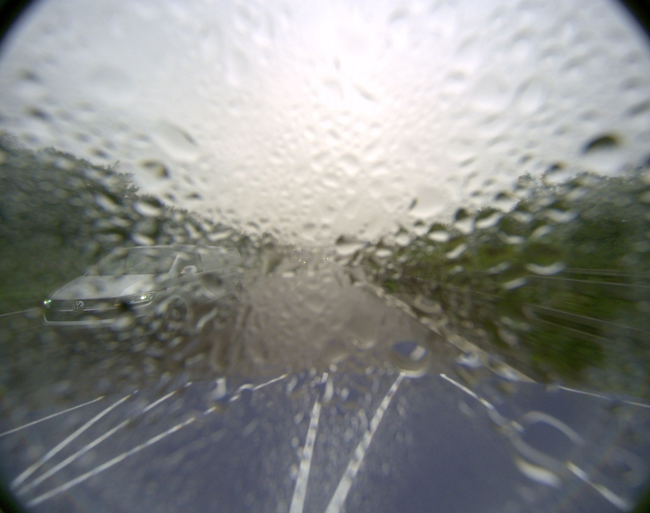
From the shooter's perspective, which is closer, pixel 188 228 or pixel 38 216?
pixel 38 216

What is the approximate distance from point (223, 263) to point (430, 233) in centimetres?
6955

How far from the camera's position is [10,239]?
15.4 m

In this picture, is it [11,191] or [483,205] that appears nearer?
[11,191]

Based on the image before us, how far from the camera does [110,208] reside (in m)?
21.2

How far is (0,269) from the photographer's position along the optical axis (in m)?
12.6

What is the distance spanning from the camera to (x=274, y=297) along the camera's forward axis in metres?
9.44

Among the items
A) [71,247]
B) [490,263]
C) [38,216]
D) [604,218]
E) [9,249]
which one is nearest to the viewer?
[490,263]

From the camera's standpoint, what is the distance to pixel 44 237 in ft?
56.9

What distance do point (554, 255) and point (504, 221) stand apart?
41.9 metres

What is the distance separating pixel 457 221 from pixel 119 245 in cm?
6192

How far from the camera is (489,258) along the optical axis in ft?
21.5

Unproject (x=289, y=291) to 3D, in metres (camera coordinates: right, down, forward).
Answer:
(-1.80, 1.58, 11.08)

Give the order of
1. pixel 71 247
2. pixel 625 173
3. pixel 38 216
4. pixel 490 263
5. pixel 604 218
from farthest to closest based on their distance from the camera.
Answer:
pixel 625 173 → pixel 604 218 → pixel 71 247 → pixel 38 216 → pixel 490 263

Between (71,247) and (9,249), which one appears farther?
(71,247)

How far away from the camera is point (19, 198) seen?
48.4ft

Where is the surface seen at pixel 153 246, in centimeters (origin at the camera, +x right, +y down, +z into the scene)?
(-2048, -144, 2707)

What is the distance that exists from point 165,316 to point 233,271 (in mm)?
3393

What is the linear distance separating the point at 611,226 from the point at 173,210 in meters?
49.7

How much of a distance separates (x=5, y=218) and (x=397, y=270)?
24.9 metres

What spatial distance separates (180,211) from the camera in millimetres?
34247

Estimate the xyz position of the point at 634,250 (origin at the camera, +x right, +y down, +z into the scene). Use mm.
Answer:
(28078, -802, 20766)

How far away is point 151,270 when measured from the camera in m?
5.77
